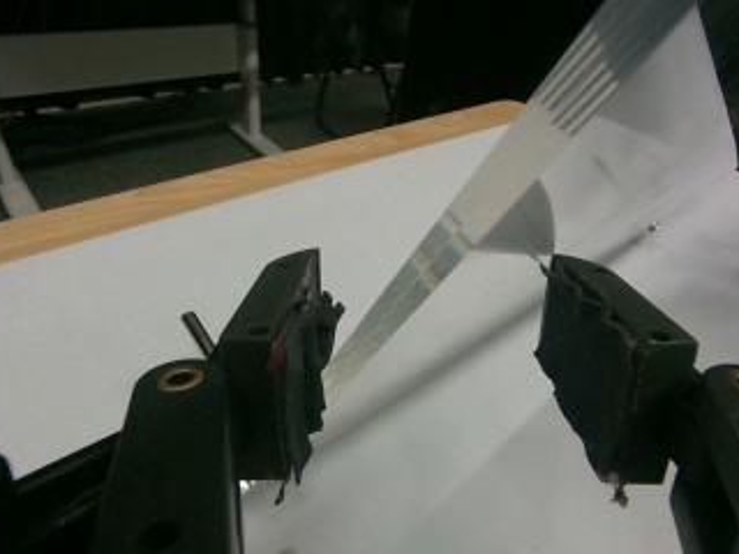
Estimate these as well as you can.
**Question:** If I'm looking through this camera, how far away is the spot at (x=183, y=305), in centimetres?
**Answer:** about 25.4 cm

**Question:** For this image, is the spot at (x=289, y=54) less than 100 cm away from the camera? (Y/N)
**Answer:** N

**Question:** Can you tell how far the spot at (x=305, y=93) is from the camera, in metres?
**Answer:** about 2.307 m

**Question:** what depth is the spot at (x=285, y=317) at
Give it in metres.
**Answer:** about 0.083 m

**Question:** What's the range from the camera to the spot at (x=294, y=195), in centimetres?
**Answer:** about 35.0 cm

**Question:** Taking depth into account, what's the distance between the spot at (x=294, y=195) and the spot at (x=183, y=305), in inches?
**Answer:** about 5.0 in

